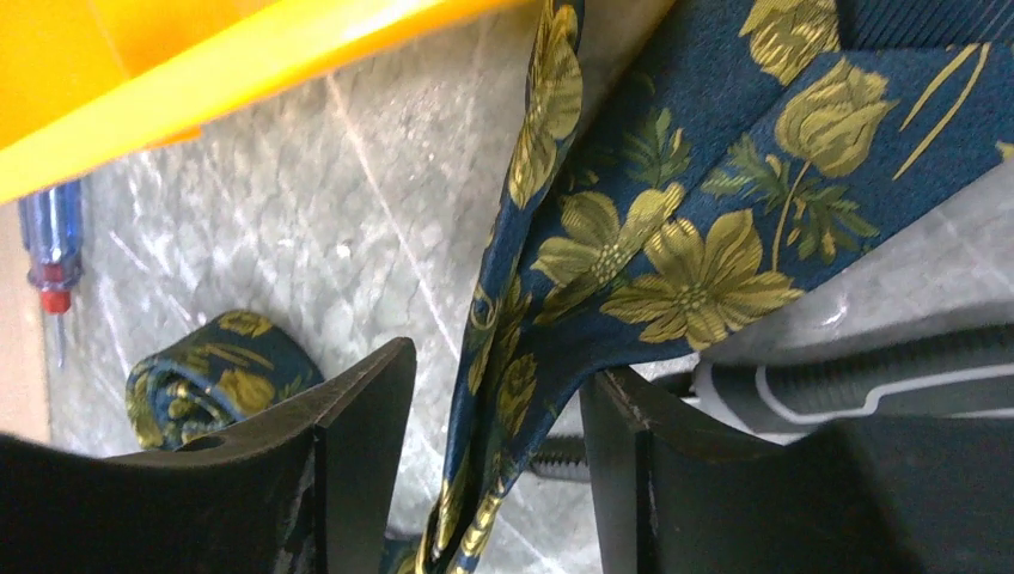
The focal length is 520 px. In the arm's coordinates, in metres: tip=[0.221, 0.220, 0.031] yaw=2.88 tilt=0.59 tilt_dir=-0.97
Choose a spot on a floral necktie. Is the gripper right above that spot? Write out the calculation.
Floral necktie: pixel (787, 134)
Spot straight below the gripper: (496, 349)
Gap right in the picture ≈ 0.062 m
Gap up in the picture ≈ 0.063 m
Picture right, in the arm's axes = (cos(yaw), sin(yaw)) = (cos(2.88), sin(2.88)) = (-0.966, 0.259)
Picture up, in the arm's axes = (-sin(yaw), cos(yaw)) = (-0.259, -0.966)
Move = gap right × picture right + gap up × picture up = 0.062 × (-0.966, 0.259) + 0.063 × (-0.259, -0.966) = (-0.076, -0.045) m
New position = tip + move = (0.221, 0.220) + (-0.076, -0.045) = (0.145, 0.175) m
Length of the move = √((-0.076)² + (-0.045)²) = 0.088 m
Lined up (within 0.02 m)? 0.088 ≥ 0.02, so no
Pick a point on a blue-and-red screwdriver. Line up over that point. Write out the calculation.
Blue-and-red screwdriver: pixel (50, 208)
Spot straight below the gripper: (496, 349)
Gap right in the picture ≈ -0.233 m
Gap up in the picture ≈ 0.006 m
Picture right, in the arm's axes = (cos(yaw), sin(yaw)) = (cos(2.88), sin(2.88)) = (-0.966, 0.259)
Picture up, in the arm's axes = (-sin(yaw), cos(yaw)) = (-0.259, -0.966)
Move = gap right × picture right + gap up × picture up = -0.233 × (-0.966, 0.259) + 0.006 × (-0.259, -0.966) = (0.224, -0.066) m
New position = tip + move = (0.221, 0.220) + (0.224, -0.066) = (0.445, 0.154) m
Length of the move = √(0.224² + (-0.066)²) = 0.234 m
Lined up to begin with (within 0.02 m)? 0.234 ≥ 0.02, so no
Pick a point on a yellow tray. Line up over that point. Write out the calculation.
Yellow tray: pixel (157, 44)
Spot straight below the gripper: (496, 349)
Gap right in the picture ≈ -0.136 m
Gap up in the picture ≈ 0.076 m
Picture right, in the arm's axes = (cos(yaw), sin(yaw)) = (cos(2.88), sin(2.88)) = (-0.966, 0.259)
Picture up, in the arm's axes = (-sin(yaw), cos(yaw)) = (-0.259, -0.966)
Move = gap right × picture right + gap up × picture up = -0.136 × (-0.966, 0.259) + 0.076 × (-0.259, -0.966) = (0.112, -0.109) m
New position = tip + move = (0.221, 0.220) + (0.112, -0.109) = (0.333, 0.111) m
Length of the move = √(0.112² + (-0.109)²) = 0.156 m
Lined up to begin with (within 0.02 m)? 0.156 ≥ 0.02, so no
